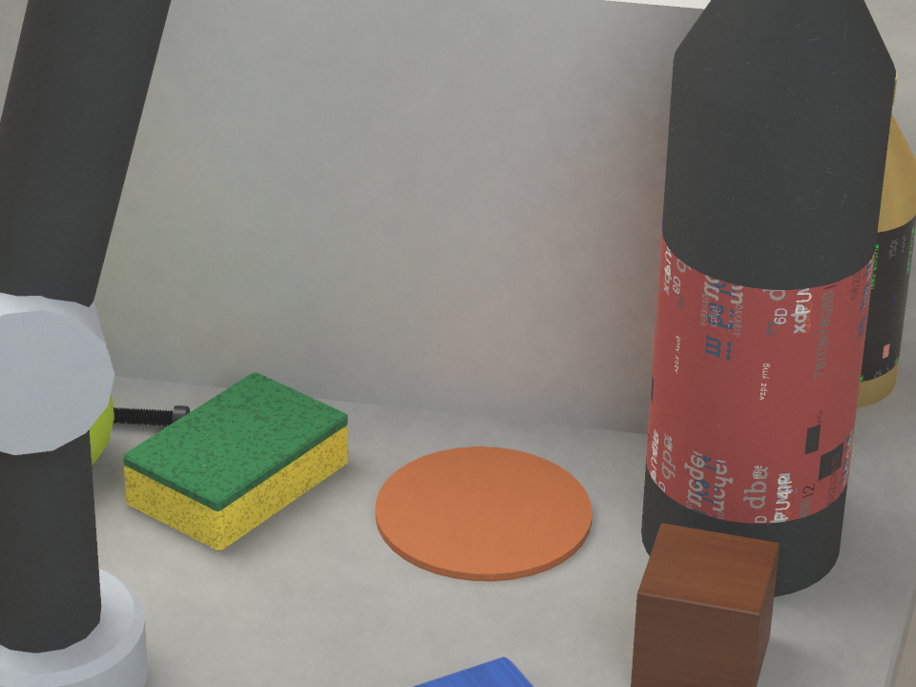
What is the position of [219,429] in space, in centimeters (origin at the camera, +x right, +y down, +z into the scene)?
(-10.7, 3.9, 118.5)

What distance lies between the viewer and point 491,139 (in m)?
1.17

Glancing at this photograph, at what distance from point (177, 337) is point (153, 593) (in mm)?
166

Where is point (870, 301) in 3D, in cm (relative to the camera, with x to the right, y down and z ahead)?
(19.2, -1.9, 122.9)

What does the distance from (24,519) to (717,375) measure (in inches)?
11.27

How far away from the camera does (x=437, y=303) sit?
1220 millimetres

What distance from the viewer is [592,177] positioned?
1171 mm

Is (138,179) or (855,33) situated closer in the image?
(855,33)

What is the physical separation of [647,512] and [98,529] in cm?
24.2

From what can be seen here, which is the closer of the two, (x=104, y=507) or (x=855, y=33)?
(x=855, y=33)

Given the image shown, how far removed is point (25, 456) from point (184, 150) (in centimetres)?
25.0

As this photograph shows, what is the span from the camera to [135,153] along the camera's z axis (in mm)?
1204

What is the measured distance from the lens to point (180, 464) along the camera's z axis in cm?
116.2

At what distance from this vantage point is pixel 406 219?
119.9 centimetres

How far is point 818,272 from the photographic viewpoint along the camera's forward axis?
3.444ft

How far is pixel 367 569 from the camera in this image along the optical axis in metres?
1.15

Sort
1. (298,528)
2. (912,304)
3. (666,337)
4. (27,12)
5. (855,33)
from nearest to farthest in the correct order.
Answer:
(27,12) < (855,33) < (666,337) < (298,528) < (912,304)

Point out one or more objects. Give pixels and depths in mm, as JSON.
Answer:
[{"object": "coaster", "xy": [483, 513], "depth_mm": 1176}, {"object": "bolt", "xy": [149, 416], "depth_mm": 1229}]
